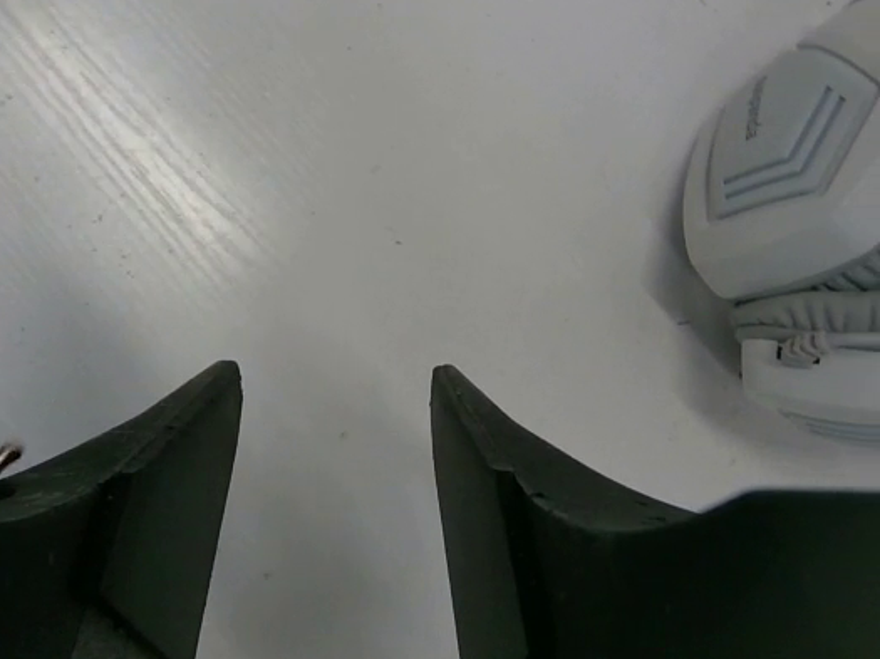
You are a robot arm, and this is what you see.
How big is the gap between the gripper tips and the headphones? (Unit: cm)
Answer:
17.6
